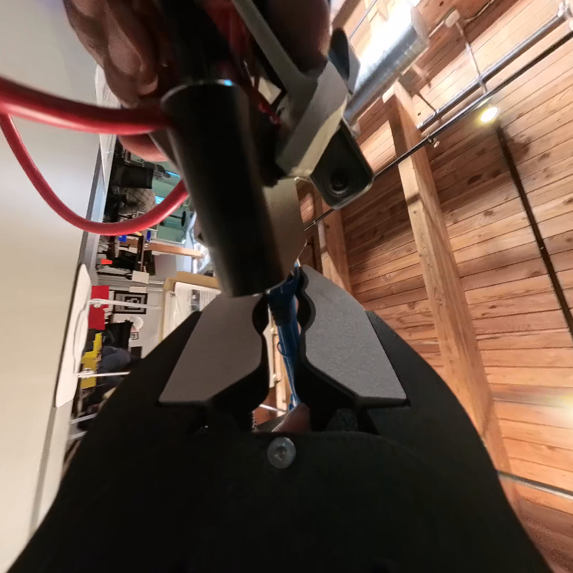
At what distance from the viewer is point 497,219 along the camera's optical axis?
1994 millimetres

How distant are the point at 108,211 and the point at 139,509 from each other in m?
4.56

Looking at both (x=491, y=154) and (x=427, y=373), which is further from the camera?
(x=491, y=154)

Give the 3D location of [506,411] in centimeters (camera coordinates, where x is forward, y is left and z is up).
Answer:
(184.5, -169.0, -95.9)

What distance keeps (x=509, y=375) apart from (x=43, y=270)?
8.633 feet

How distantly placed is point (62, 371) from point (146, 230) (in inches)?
200.35

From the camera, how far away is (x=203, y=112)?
5.8 centimetres

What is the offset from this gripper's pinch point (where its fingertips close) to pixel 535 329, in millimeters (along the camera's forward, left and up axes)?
(1611, -1817, -319)

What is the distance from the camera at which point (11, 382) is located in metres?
0.21

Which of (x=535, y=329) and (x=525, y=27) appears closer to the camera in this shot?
(x=535, y=329)

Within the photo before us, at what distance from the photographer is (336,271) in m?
3.18

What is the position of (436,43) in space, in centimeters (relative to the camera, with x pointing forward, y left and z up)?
(248.7, -155.1, 251.5)

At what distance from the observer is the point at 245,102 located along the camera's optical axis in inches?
2.46

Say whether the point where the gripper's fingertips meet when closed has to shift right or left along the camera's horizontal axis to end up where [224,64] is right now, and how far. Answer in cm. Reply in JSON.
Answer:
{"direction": "left", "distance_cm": 1.7}

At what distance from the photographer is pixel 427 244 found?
6.829 feet

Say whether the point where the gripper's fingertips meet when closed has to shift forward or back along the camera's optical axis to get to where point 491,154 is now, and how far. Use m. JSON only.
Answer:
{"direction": "forward", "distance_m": 1.928}

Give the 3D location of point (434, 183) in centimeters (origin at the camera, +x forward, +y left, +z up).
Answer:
(245.7, -150.8, 105.7)

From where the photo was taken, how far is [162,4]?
62mm

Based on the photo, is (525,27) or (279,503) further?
(525,27)

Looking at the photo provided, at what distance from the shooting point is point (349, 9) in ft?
11.64

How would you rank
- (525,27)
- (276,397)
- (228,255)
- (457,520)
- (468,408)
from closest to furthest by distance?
(457,520) < (228,255) < (468,408) < (525,27) < (276,397)

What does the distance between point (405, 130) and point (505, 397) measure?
2.53 m

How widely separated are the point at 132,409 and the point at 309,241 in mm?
4182

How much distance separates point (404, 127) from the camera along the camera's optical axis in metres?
2.42

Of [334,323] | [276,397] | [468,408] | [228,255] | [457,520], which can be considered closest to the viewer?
[457,520]

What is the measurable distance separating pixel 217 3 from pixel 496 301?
8.437ft

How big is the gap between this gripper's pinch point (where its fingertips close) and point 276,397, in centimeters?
473.3
